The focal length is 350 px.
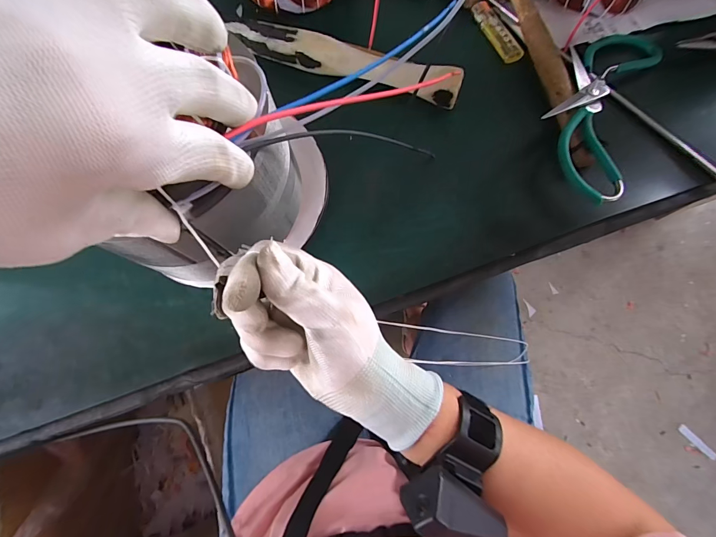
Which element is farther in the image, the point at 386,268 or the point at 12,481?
the point at 12,481

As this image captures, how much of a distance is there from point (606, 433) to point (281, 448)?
101.3 cm

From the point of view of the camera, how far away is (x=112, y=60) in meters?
0.104

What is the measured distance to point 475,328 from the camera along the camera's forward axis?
1.685 ft

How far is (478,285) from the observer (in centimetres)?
54.7

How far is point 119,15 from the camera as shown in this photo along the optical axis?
109 mm

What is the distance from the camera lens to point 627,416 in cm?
101.3

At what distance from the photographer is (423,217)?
1.149ft

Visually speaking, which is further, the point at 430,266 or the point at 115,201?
the point at 430,266

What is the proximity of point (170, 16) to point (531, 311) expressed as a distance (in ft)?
4.023

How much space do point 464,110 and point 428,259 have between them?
183 mm

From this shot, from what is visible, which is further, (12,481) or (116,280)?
(12,481)

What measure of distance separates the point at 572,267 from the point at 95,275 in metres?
1.303

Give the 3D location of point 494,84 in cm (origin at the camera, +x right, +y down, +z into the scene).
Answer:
(15.7, -21.2, 39.8)

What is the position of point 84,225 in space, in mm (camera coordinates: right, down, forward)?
(-106, -17, 135)

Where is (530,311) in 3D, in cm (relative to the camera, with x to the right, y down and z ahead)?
(57.0, 14.1, 114.2)

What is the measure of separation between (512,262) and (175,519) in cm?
96.7

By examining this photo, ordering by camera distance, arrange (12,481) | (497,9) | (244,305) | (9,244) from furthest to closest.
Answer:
(12,481)
(497,9)
(244,305)
(9,244)

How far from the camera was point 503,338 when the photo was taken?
0.494 meters

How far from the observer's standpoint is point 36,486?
2.001 ft

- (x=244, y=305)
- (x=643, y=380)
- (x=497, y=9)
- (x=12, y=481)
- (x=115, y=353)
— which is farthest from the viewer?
(x=643, y=380)

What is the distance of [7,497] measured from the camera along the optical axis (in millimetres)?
570

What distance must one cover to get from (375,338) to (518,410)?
359 millimetres
